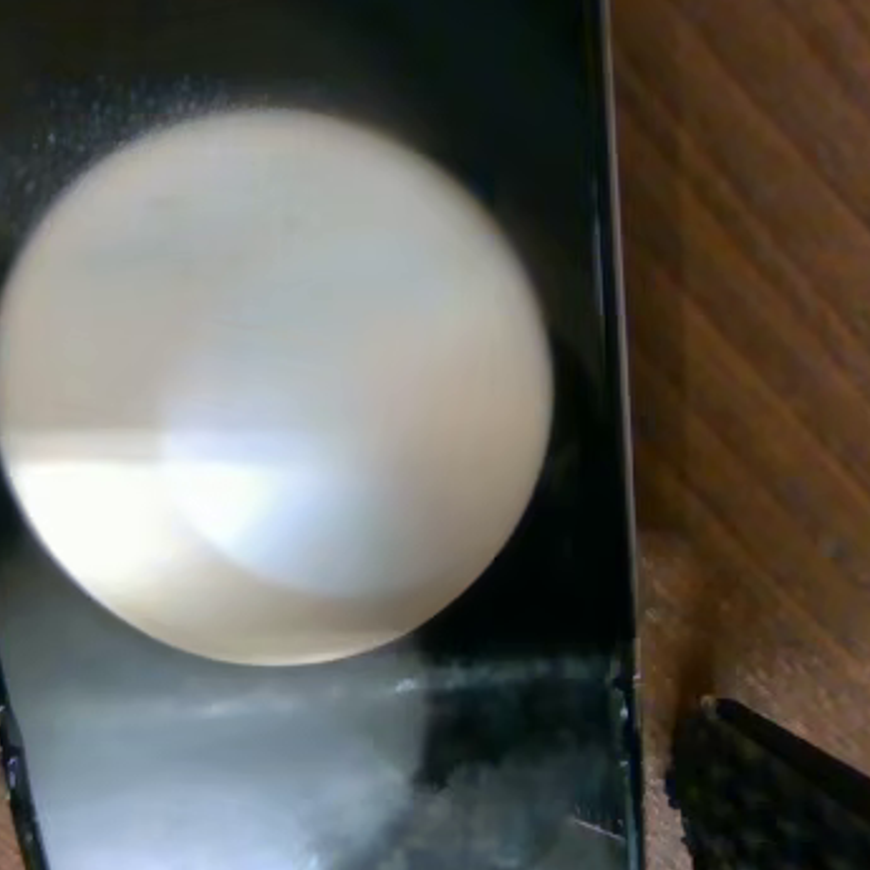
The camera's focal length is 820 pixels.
(1) In the wrist camera image, what side-to-side and up-down translation aligns the tool tip with the phone seen at (414,772)? I need it in millimetres.
Solution: right: 11 mm, then down: 6 mm
